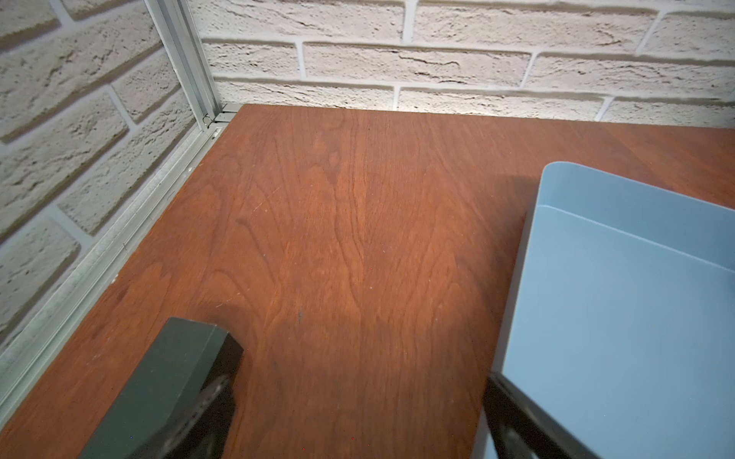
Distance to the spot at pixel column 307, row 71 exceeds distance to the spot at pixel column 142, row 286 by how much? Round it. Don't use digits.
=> seventeen centimetres
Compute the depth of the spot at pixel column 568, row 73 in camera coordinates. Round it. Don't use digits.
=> thirty-six centimetres
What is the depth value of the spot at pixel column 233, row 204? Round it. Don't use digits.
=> twenty-five centimetres
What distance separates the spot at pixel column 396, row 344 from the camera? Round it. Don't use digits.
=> seventeen centimetres
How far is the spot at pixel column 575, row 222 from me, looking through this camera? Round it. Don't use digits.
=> twenty-four centimetres
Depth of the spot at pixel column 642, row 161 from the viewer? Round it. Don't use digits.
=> thirty-one centimetres
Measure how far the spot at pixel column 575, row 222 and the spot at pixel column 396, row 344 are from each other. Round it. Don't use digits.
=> twenty centimetres
